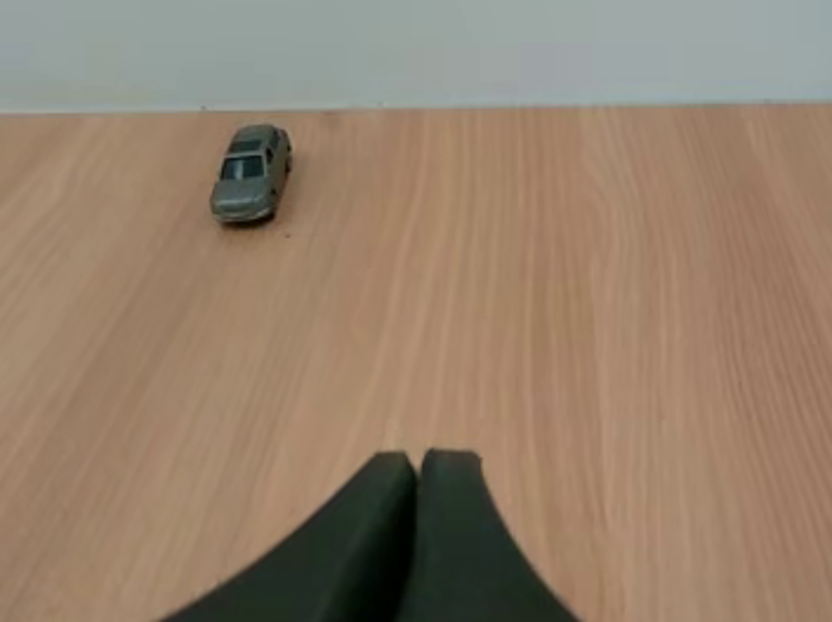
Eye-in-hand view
Q1. Tell me the width of the car in the real world. Report lengths in centimeters.
A1. 2.8 centimetres

Q2. So how far away from us is the car in this picture? Report lengths in centimeters.
A2. 40.8 centimetres

